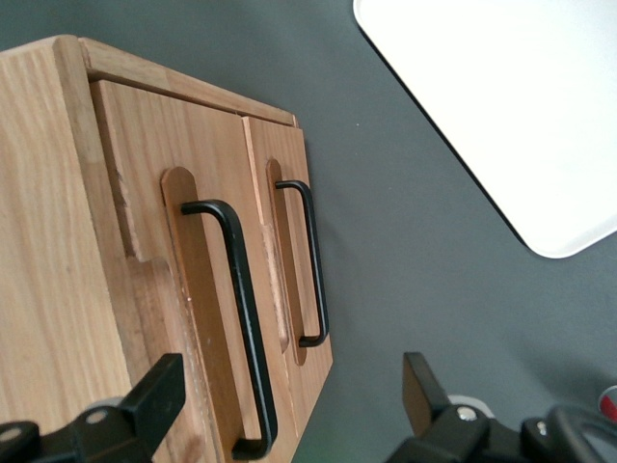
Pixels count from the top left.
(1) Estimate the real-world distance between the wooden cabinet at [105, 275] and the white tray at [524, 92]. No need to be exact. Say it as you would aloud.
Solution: forty-three centimetres
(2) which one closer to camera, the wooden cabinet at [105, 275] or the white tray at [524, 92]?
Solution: the wooden cabinet
